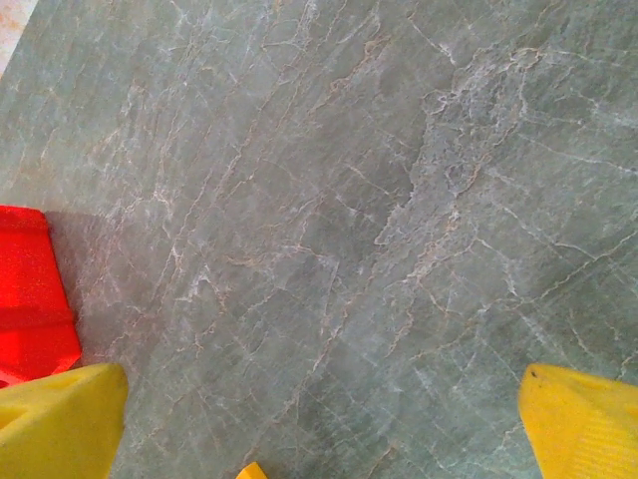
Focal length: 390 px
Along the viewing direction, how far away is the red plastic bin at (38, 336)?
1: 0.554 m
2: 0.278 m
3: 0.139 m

2

